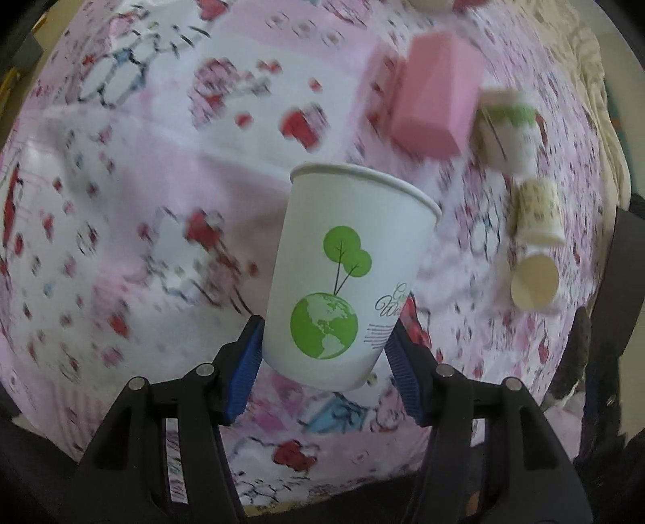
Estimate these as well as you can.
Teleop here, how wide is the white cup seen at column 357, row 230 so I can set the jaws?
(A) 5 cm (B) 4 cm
A

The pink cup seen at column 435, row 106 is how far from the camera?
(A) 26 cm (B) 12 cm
B

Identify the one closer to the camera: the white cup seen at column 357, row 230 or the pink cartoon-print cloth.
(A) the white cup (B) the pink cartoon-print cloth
A

